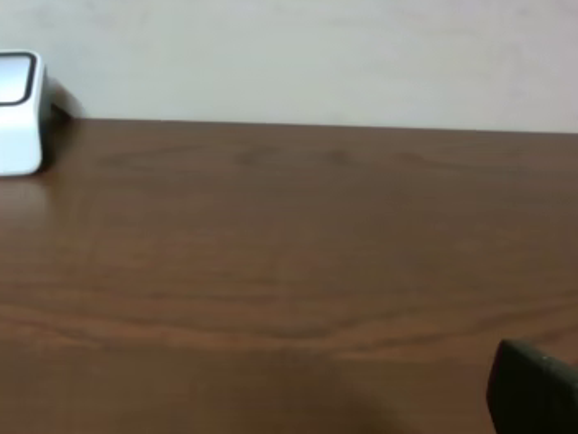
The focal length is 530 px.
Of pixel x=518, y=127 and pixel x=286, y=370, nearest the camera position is pixel x=286, y=370.
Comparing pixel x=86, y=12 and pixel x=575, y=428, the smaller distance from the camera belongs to pixel x=575, y=428.
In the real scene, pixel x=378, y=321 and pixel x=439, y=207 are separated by 16.2 cm, point to point.
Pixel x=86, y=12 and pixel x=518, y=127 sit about 48.2 cm from each other.
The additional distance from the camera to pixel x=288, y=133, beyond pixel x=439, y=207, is 10.8 cm.
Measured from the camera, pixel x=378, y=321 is 35.3 cm away.
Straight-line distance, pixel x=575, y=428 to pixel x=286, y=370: 23.8 cm.
